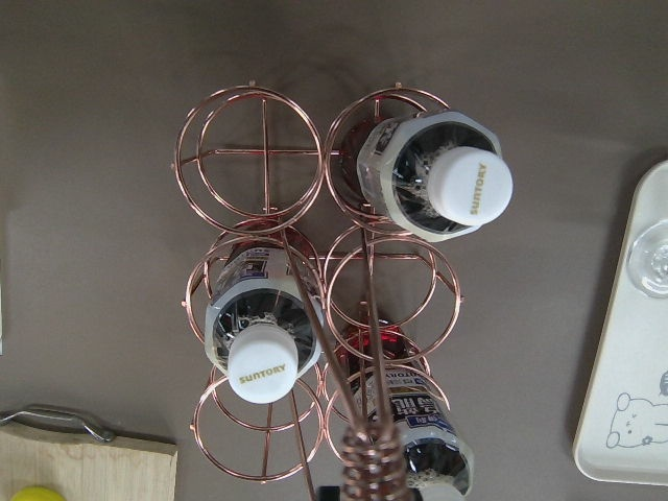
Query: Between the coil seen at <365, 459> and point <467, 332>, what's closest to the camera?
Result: coil seen at <365, 459>
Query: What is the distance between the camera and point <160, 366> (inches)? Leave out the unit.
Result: 17.5
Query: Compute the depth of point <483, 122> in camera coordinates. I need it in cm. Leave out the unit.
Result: 39.1
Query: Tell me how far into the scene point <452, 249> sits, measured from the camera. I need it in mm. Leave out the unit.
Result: 418
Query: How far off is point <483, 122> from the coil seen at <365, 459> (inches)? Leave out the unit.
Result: 11.9
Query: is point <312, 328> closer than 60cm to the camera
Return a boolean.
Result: True
